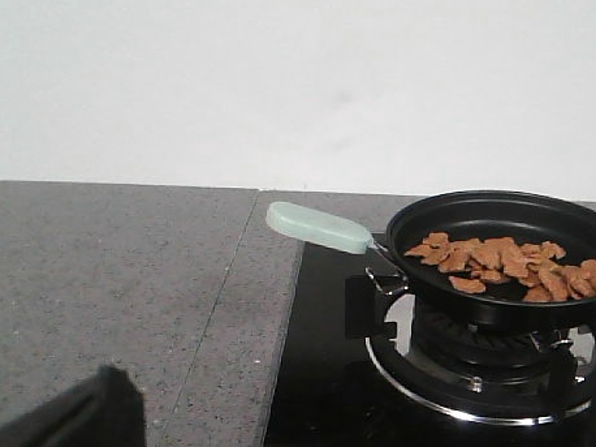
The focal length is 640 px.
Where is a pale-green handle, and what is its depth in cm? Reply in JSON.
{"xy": [298, 222], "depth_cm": 36.9}
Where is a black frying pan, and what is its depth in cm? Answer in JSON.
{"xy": [527, 218], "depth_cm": 48.9}
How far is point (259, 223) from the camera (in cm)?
62.7
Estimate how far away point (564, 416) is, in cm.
39.9
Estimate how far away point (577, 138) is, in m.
0.67
